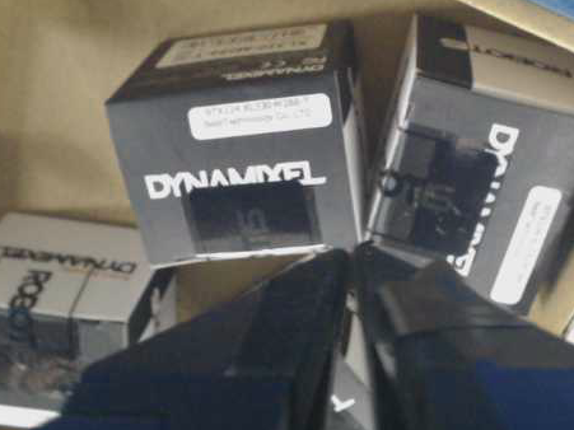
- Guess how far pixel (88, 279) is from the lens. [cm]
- Around 25.4 centimeters.
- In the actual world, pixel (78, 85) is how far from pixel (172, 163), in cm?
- Around 6.9 centimeters.
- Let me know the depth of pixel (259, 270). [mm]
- Around 284 millimeters.
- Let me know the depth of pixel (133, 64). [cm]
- Around 25.6 centimeters.
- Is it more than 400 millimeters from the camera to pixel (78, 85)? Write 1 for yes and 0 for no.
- 0
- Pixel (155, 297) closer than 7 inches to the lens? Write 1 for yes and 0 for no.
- 0
